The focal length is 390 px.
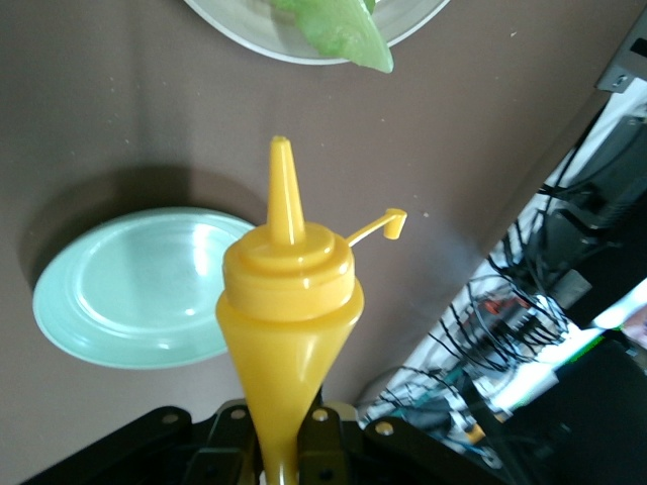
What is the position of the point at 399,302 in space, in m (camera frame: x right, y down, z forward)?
(0.100, 0.080, 0.533)

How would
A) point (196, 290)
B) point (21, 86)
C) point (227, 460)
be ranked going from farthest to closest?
point (196, 290) > point (21, 86) > point (227, 460)

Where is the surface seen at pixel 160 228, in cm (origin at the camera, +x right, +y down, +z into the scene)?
(-12.3, -1.1, 29.0)

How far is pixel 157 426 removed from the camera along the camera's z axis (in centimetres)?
10.8

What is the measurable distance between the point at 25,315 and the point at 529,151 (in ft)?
1.608

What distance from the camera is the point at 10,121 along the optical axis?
0.217 metres

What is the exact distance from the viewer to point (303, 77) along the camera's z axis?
26.1cm

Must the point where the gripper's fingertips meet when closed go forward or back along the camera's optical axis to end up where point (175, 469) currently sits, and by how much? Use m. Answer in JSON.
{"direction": "back", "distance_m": 0.063}

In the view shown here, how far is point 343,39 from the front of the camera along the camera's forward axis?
0.196m

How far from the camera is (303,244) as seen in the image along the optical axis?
0.101 m

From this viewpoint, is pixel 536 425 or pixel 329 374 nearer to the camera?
pixel 329 374

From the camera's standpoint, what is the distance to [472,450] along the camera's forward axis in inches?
28.11

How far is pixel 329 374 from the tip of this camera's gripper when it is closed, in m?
0.480

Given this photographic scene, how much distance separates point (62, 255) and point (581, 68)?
1.452ft

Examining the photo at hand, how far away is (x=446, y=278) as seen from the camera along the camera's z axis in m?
0.534

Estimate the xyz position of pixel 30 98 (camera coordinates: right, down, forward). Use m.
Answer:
(-0.162, -0.080, 0.213)

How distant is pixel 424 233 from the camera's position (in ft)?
1.443

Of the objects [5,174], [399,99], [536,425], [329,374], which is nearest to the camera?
[5,174]

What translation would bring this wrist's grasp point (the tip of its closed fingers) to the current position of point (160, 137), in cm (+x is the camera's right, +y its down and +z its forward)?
(-9.7, -12.9, 8.9)

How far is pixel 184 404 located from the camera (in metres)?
0.520

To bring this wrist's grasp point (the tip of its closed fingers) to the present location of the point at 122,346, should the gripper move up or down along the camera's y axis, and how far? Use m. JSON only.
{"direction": "down", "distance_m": 0.035}

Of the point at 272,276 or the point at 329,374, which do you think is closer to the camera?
the point at 272,276

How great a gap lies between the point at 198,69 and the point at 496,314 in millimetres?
562

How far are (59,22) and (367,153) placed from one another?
0.217m

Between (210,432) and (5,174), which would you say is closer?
(210,432)

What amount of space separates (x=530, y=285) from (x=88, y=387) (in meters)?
0.571

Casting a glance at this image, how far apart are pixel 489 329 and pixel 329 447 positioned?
60.9 cm
